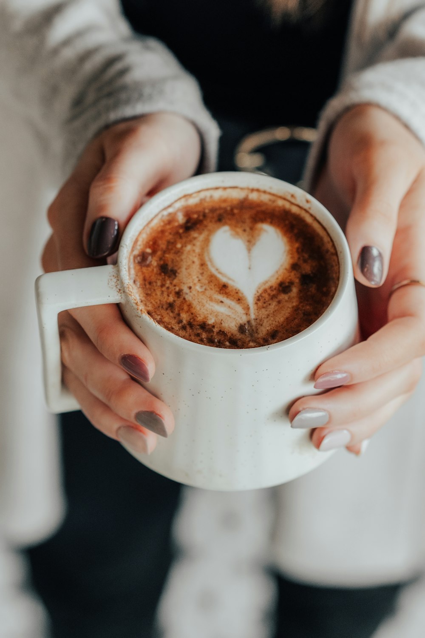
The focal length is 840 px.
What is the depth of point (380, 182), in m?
0.374
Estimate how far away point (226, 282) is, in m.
0.345
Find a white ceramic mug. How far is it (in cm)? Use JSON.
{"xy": [214, 376], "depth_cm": 30.7}
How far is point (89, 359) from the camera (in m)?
0.356
